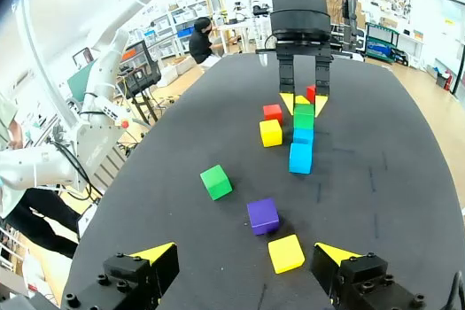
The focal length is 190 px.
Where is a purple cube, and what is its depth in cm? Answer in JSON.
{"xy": [262, 214], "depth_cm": 20.0}
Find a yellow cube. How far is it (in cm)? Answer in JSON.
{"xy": [285, 252], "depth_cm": 17.2}
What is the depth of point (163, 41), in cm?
232.6
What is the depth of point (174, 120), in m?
0.399
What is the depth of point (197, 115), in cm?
39.2
